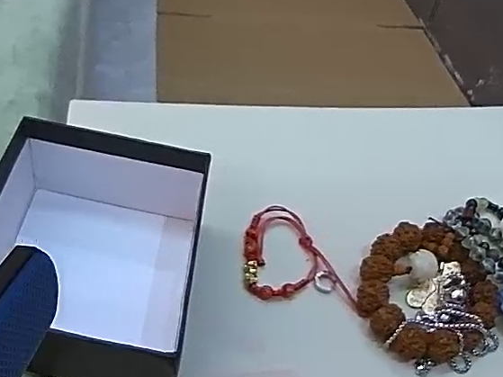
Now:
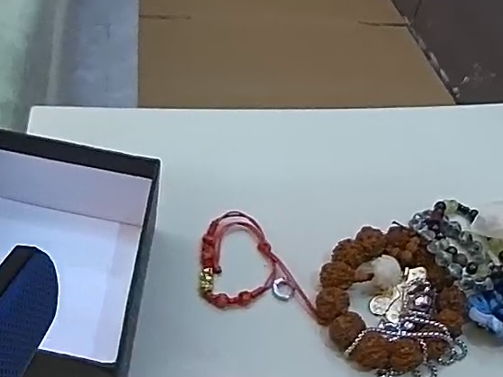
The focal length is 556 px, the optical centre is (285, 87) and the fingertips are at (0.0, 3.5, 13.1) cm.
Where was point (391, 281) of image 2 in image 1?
[428, 274]
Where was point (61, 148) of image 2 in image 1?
[110, 141]
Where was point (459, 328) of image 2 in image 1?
[492, 321]
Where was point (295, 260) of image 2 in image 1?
[335, 254]
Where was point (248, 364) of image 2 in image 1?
[293, 355]
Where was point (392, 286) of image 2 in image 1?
[429, 280]
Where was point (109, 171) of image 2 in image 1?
[158, 164]
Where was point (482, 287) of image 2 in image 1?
out of view
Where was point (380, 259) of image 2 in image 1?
[417, 253]
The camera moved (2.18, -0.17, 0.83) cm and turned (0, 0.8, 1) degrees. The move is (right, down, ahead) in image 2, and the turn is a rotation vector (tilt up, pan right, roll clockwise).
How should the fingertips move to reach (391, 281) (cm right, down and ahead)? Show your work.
In image 1: (428, 274)
Lens distortion: too large to triangulate
Estimated depth: about 29.5 cm
Right of the camera: about 6.0 cm
Down from the camera: about 10.9 cm
From the fingertips = (right, down, depth) - fingertips = (6.0, 10.9, 29.5) - (0.0, 3.5, 13.1) = (6.0, 7.4, 16.4) cm
Between the fingers? no
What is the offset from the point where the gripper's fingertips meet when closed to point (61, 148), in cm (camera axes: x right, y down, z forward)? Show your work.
In image 1: (110, 141)
Lens distortion: too large to triangulate
Estimated depth: about 26.8 cm
Right of the camera: about -11.5 cm
Down from the camera: about 3.1 cm
From the fingertips = (right, down, depth) - fingertips = (-11.5, 3.1, 26.8) - (0.0, 3.5, 13.1) = (-11.5, -0.4, 13.7) cm
Between the fingers? no
